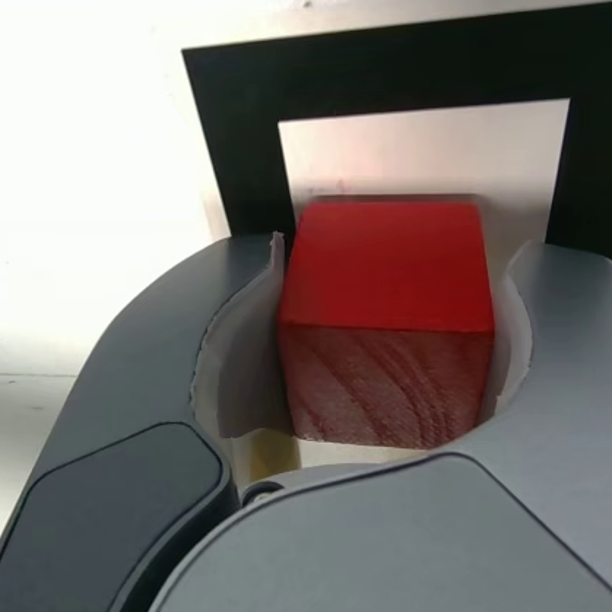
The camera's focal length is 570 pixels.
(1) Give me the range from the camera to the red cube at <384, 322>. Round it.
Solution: 0.11 m
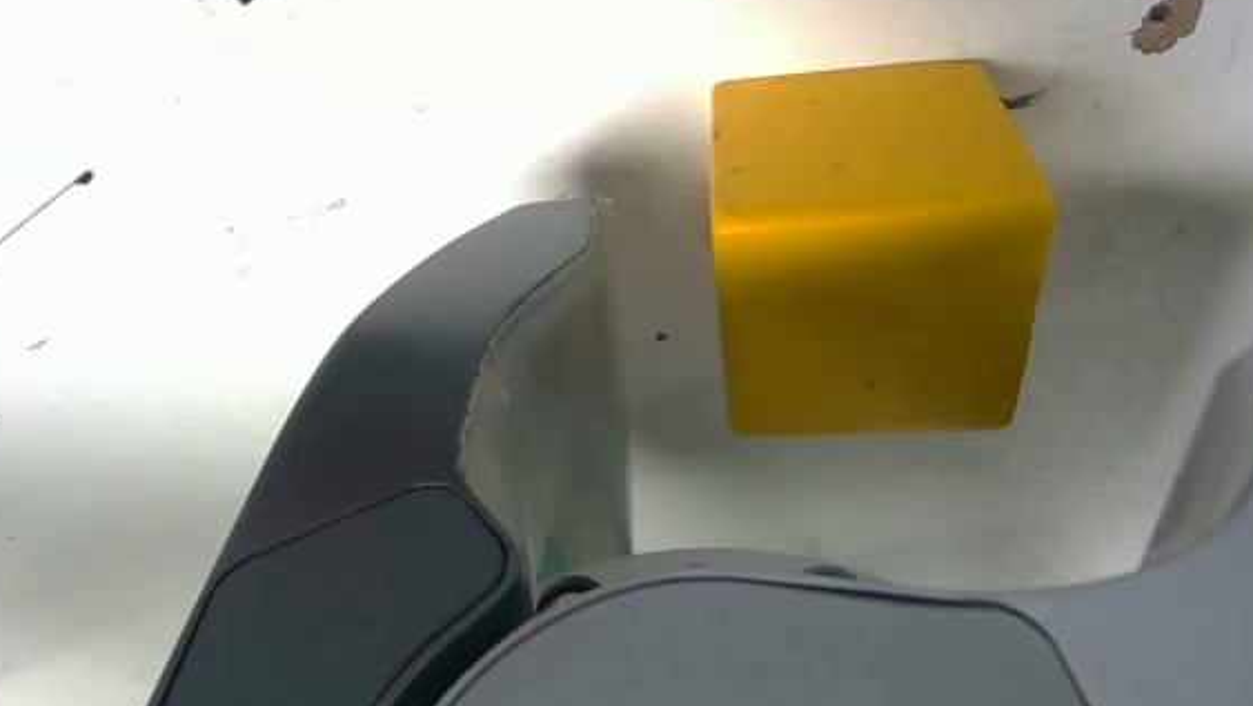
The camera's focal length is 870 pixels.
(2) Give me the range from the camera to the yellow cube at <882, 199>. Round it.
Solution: 0.10 m
